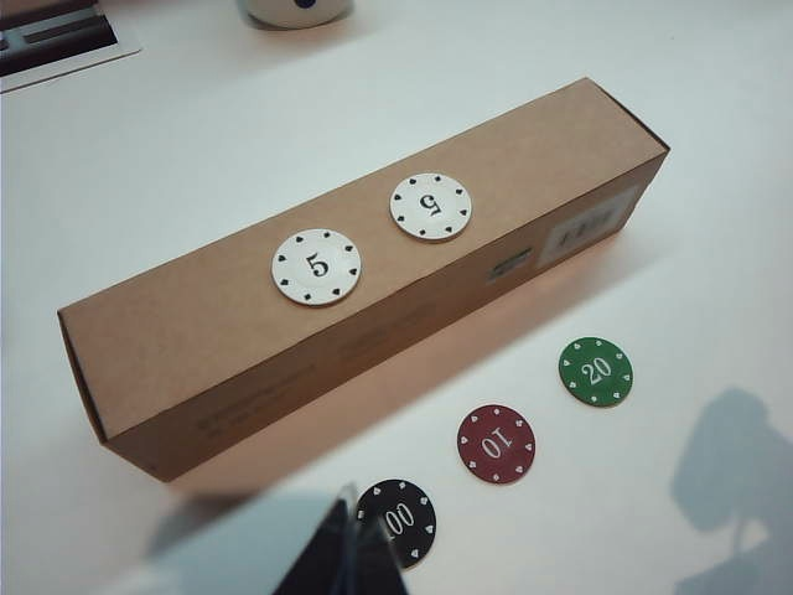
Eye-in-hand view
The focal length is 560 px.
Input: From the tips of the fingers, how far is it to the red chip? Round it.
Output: 20 cm.
